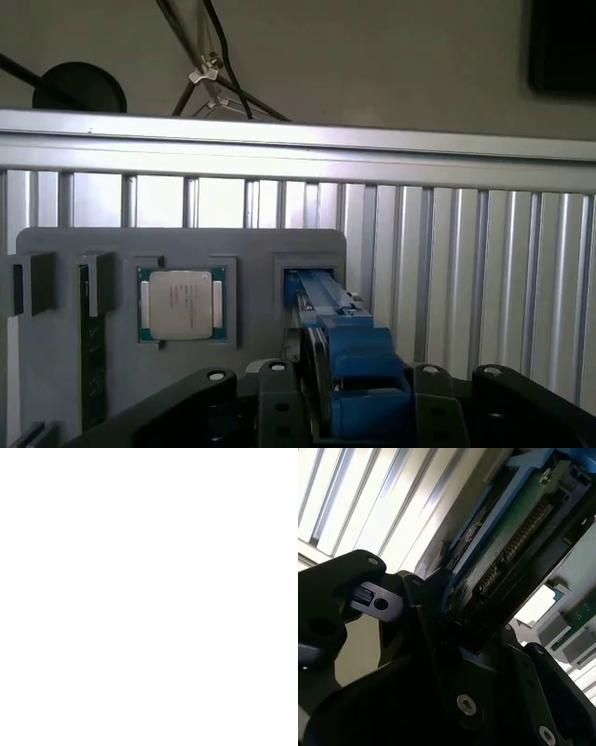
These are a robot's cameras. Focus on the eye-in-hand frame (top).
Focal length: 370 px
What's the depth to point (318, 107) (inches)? 43.1
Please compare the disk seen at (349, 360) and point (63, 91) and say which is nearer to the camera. disk seen at (349, 360)
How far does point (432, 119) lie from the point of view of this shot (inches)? 44.5
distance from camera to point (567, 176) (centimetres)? 27.6
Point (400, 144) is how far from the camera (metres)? 0.263
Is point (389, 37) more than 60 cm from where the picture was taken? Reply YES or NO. YES.
